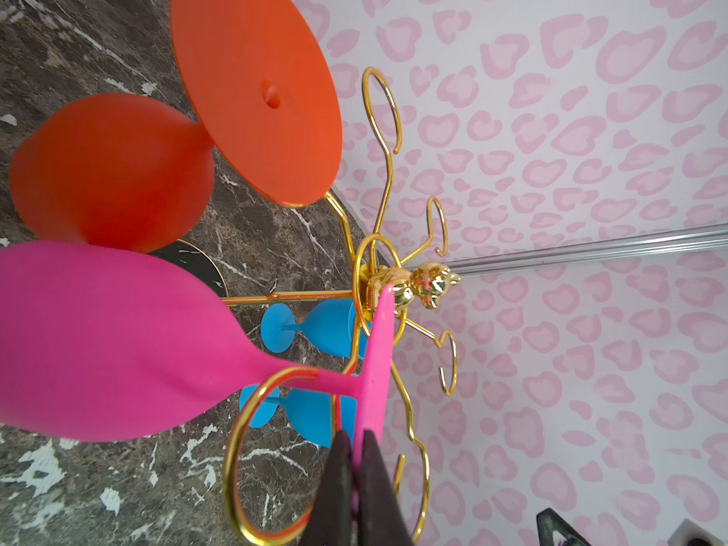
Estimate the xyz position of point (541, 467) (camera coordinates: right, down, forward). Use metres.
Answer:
(0.347, 0.358, 0.616)

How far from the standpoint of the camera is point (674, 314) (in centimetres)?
62.5

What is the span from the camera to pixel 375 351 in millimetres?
94

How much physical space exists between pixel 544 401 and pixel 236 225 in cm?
68.9

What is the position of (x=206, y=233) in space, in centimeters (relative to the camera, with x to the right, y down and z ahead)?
(-21.3, -5.0, 40.5)

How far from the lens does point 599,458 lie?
1.911 feet

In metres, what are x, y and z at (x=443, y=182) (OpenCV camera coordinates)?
(0.168, -0.182, 0.664)

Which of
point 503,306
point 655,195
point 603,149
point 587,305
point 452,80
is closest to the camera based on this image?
point 452,80

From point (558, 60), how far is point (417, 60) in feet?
0.656

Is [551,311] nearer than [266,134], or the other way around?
[266,134]

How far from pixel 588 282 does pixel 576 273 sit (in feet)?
0.105

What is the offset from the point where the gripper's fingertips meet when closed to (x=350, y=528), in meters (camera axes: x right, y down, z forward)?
(0.000, 0.000, -0.031)

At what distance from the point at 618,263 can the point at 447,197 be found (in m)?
0.410

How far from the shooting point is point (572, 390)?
0.649 m

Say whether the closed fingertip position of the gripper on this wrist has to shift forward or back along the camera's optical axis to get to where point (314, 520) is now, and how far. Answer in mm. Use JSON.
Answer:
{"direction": "back", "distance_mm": 34}

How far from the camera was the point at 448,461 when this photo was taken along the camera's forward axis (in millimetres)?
694

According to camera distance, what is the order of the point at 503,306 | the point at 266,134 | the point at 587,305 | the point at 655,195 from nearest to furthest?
the point at 266,134
the point at 655,195
the point at 587,305
the point at 503,306

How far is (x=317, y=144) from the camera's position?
124mm

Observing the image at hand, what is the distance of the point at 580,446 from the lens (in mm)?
603

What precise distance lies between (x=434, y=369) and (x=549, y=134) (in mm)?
549

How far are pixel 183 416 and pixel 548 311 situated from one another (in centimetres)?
80.0

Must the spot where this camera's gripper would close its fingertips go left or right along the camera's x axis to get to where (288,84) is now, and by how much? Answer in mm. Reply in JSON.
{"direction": "left", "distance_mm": 25}

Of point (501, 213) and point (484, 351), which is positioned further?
point (484, 351)

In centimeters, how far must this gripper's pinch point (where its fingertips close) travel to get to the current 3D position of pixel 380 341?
3.1

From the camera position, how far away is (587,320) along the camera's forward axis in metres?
0.692

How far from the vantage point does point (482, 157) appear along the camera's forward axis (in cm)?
60.1

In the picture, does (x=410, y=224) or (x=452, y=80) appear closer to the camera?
(x=452, y=80)
